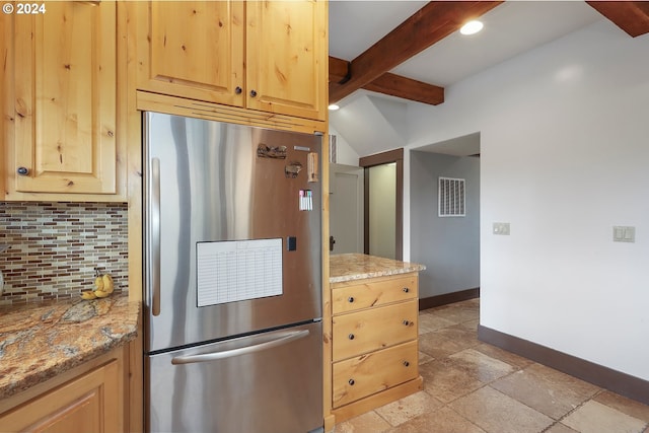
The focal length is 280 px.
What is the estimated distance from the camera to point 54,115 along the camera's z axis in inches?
45.9

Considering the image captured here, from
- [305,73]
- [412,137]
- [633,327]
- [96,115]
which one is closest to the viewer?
[96,115]

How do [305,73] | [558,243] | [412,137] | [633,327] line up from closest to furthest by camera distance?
[305,73]
[633,327]
[558,243]
[412,137]

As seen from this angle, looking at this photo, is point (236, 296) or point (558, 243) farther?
point (558, 243)

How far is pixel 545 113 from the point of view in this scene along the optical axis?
99.1 inches

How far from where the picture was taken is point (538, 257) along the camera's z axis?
2.58m

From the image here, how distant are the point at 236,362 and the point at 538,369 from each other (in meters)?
2.56

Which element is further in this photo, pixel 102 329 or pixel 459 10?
pixel 459 10

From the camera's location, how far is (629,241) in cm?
205

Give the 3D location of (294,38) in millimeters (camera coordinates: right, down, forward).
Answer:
(-169, -1011, 1612)

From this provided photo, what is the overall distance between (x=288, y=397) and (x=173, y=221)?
1.13m

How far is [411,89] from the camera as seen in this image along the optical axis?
320cm

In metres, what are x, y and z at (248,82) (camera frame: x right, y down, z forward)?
(-0.39, -0.70, 1.49)

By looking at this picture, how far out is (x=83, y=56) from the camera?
121 cm

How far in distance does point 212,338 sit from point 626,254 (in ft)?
9.31

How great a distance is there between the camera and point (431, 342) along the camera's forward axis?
9.80 feet

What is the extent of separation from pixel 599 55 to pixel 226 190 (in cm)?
295

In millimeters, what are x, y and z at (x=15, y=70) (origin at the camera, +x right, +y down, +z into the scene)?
(-1211, -573, 1116)

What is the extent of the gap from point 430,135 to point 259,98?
2663 millimetres

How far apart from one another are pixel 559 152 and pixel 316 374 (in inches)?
104

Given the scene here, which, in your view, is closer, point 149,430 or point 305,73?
point 149,430

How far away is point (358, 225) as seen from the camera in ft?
14.6

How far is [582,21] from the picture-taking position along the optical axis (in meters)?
2.21
